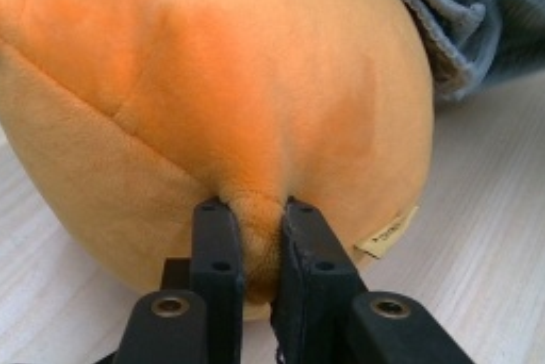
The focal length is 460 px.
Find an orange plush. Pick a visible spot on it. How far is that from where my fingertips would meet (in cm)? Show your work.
Where the fingertips would meet: pixel (252, 243), depth ~ 11.4 cm
Orange plush: pixel (194, 79), depth ~ 9.1 cm
Forward = object depth - fingertip depth = 9.1 - 11.4 = -2.3 cm
Right of the fingertips ~ -1.3 cm
Down from the fingertips ~ -3.4 cm
Straight-line distance = sqrt(forward**2 + right**2 + down**2) = sqrt((-2.3)**2 + (-1.3)**2 + (-3.4)**2) = 4.3 cm
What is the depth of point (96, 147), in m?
0.099
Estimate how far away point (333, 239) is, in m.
0.086
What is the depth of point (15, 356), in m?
0.158
